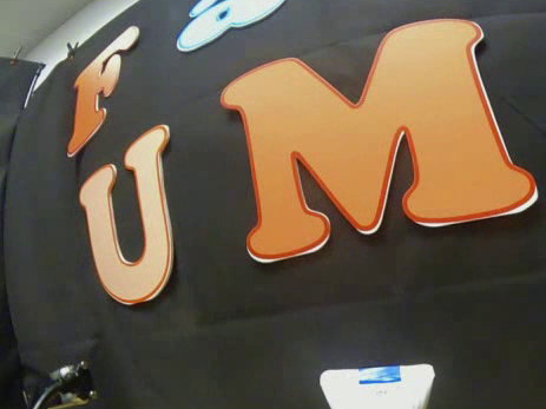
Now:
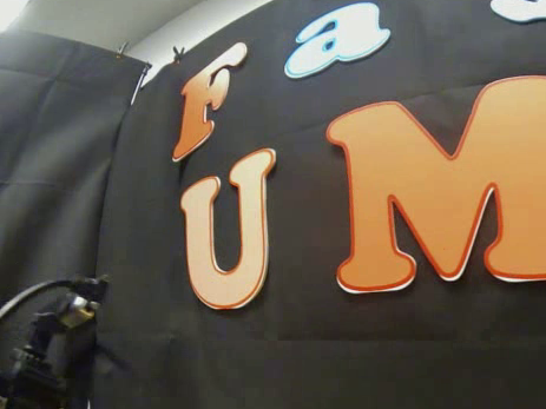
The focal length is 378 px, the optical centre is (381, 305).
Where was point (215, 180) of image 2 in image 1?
[110, 168]
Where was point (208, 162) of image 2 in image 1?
[102, 151]
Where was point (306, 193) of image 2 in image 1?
[205, 166]
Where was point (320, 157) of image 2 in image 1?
[216, 126]
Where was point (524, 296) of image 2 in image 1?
[451, 241]
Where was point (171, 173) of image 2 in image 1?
[67, 170]
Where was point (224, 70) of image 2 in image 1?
[116, 55]
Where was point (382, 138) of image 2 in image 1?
[280, 96]
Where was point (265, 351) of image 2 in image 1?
[187, 340]
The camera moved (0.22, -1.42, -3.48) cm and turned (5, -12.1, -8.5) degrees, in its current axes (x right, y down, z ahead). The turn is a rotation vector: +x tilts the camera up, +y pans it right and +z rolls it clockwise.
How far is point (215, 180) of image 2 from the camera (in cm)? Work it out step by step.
Match in image 1: (110, 168)
Lens distortion: too large to triangulate
Estimated depth ≈ 65.6 cm
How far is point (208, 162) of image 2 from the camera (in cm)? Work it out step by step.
Match in image 1: (102, 151)
Lens distortion: too large to triangulate
Estimated depth ≈ 67.4 cm
